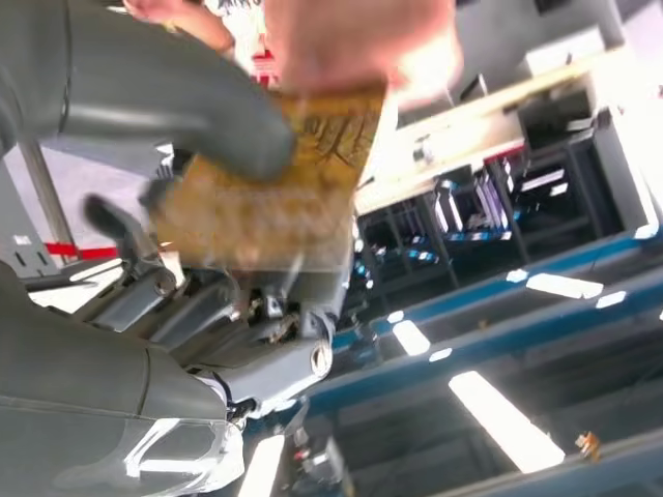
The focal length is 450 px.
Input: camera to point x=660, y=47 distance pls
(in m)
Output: About 4.082 metres.
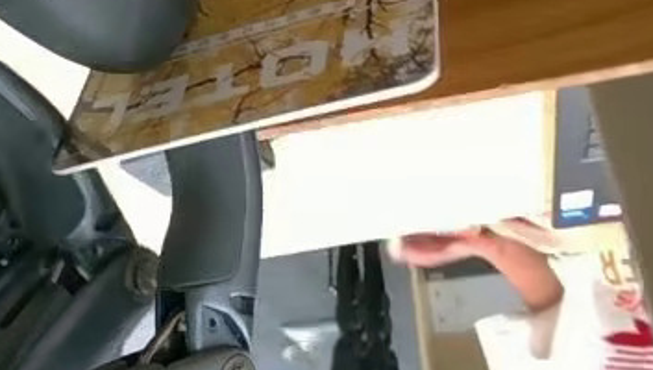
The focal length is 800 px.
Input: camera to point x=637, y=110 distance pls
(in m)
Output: About 0.261 metres.
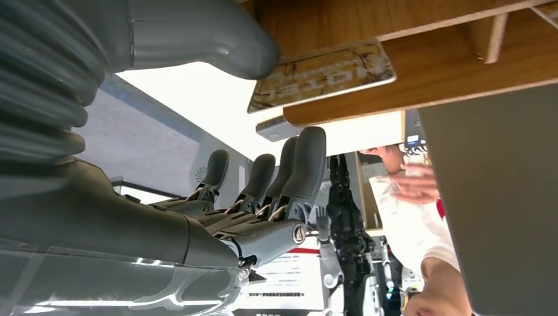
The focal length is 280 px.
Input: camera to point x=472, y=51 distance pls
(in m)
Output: About 0.119 metres.
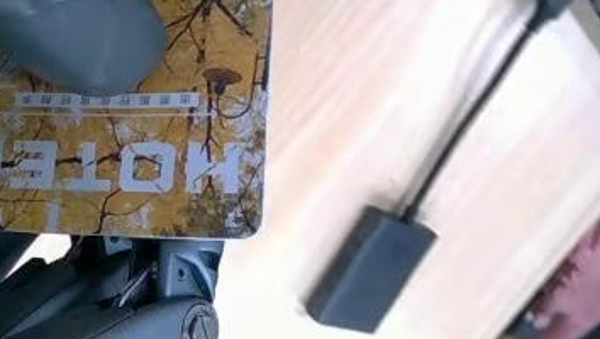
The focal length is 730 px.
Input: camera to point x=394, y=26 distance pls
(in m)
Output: About 0.339 metres.
